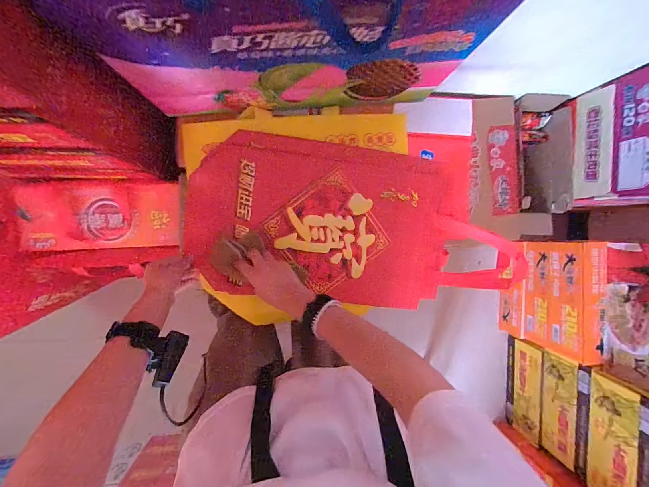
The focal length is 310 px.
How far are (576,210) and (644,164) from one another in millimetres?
217

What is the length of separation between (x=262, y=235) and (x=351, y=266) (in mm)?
181

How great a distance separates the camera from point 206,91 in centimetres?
46.9

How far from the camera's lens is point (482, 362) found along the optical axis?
4.671 ft

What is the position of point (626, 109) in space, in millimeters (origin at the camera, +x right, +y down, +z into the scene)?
(757, -335, 772)

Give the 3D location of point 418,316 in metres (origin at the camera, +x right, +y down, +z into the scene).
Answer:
(0.397, 0.308, 1.301)

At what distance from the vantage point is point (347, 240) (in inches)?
23.43

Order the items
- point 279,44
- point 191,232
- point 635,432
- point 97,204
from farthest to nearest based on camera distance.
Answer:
point 635,432, point 97,204, point 191,232, point 279,44

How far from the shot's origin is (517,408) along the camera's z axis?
1309 mm

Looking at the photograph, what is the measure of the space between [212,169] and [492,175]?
2.551ft

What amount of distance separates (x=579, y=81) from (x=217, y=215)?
1073 millimetres

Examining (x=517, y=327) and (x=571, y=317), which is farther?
(x=517, y=327)

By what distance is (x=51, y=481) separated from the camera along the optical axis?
0.840ft

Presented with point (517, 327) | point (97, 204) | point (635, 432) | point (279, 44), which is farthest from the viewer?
point (517, 327)

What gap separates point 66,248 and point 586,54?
4.615ft

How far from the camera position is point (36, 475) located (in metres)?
0.253

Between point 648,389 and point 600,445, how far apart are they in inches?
10.34

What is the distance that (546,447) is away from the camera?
1174 millimetres

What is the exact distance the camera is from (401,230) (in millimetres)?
599

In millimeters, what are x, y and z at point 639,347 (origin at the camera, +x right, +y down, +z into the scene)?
(923, 305, 902)

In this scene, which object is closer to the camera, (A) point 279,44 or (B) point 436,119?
(A) point 279,44

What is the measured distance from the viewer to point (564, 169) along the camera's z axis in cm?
94.9
